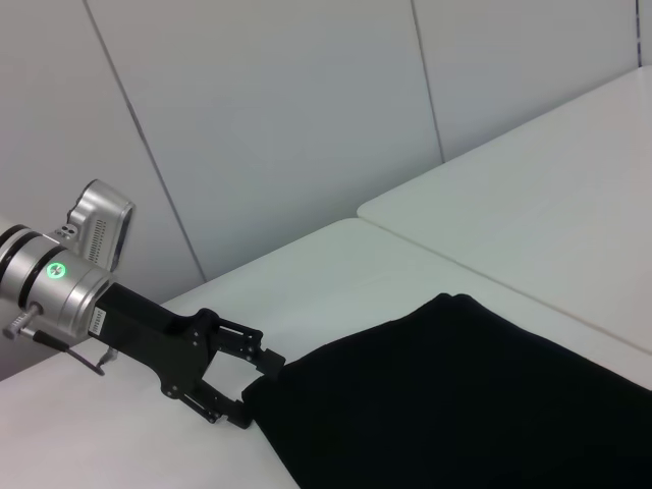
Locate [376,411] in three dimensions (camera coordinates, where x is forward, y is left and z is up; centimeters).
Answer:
(48.3, -3.5, -12.8)

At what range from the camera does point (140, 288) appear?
2.654ft

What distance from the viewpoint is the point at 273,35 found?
30.33 inches

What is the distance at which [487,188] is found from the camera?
2.609ft

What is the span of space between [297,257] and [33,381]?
0.327 m

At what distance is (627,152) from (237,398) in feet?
1.844

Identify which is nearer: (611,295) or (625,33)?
(611,295)

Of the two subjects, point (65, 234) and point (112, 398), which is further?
point (112, 398)

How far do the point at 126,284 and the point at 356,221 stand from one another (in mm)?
309

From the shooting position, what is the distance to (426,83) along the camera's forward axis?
0.881 meters

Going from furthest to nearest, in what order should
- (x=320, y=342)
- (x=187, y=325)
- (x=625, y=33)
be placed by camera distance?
(x=625, y=33) → (x=320, y=342) → (x=187, y=325)

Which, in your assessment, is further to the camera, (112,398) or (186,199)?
(186,199)

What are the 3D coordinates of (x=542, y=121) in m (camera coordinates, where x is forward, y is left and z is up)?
(0.950, -0.322, 0.191)

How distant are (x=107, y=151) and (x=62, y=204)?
8.2 centimetres

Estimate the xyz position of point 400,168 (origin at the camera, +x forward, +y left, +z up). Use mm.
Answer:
(913, -102, 116)

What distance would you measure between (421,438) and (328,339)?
0.555 feet

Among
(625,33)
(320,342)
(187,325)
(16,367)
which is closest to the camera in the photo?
(187,325)

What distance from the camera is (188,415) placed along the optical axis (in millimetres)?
551

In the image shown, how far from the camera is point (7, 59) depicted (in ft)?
2.184

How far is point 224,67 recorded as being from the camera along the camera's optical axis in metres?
0.761

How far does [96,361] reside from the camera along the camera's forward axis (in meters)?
0.684

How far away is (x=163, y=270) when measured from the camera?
0.815 metres

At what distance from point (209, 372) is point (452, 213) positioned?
35.2cm
